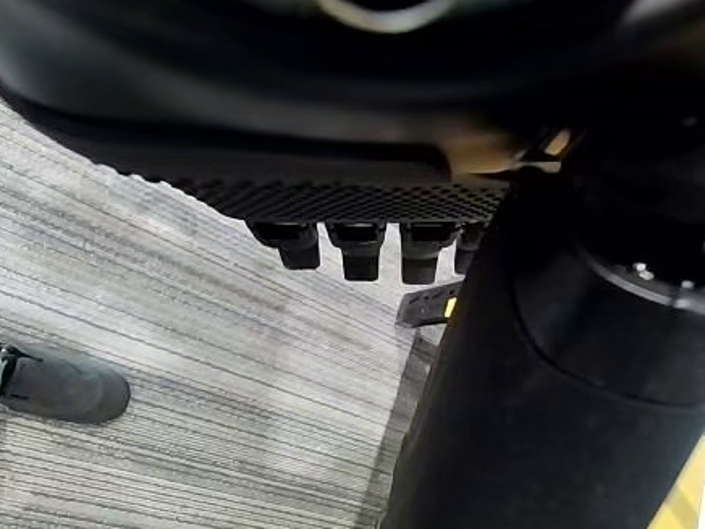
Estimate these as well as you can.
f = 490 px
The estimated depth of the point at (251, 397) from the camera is 59 cm.
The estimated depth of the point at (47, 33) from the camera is 6 cm.
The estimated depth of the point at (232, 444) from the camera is 57 cm.
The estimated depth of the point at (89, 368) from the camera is 52 cm.
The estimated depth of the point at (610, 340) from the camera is 6 cm.
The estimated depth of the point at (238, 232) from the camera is 60 cm.
